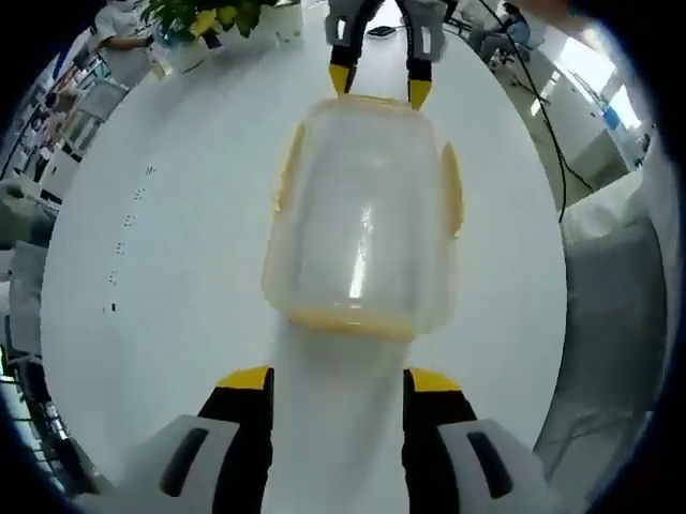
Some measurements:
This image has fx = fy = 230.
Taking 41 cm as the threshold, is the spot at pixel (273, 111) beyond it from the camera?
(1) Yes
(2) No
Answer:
(2)
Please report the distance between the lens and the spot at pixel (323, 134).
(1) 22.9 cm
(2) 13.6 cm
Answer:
(1)
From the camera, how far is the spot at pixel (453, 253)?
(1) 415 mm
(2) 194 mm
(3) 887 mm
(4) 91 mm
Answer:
(2)
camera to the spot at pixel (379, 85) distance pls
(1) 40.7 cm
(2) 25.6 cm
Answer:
(2)
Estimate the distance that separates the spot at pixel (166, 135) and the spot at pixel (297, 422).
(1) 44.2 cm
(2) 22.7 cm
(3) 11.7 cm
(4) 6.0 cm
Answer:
(1)
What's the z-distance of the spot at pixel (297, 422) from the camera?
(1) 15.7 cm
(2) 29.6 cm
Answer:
(1)
